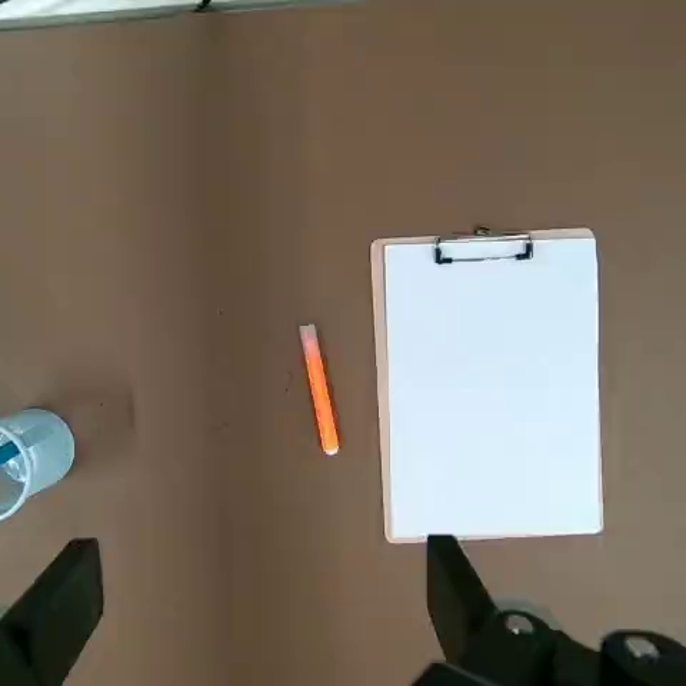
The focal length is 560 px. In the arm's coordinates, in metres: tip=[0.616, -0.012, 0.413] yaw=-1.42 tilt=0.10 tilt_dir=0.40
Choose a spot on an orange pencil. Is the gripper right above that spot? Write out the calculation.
Orange pencil: pixel (319, 408)
Going straight down, the gripper lands at: (303, 393)
Error right in the image ≈ 0.016 m
Error up in the image ≈ -0.015 m
Image right, in the arm's axes = (cos(yaw), sin(yaw)) = (cos(-1.42), sin(-1.42)) = (0.150, -0.989)
Image up, in the arm's axes = (-sin(yaw), cos(yaw)) = (0.989, 0.150)
Move = error right × image right + error up × image up = 0.016 × (0.150, -0.989) + (-0.015) × (0.989, 0.150) = (-0.012, -0.018) m
Goal = tip + move = (0.616, -0.012) + (-0.012, -0.018) = (0.604, -0.030) m
Length of the move = √((-0.012)² + (-0.018)²) = 0.022 m
Lined up (within 0.02 m)? 0.022 ≥ 0.02, so no
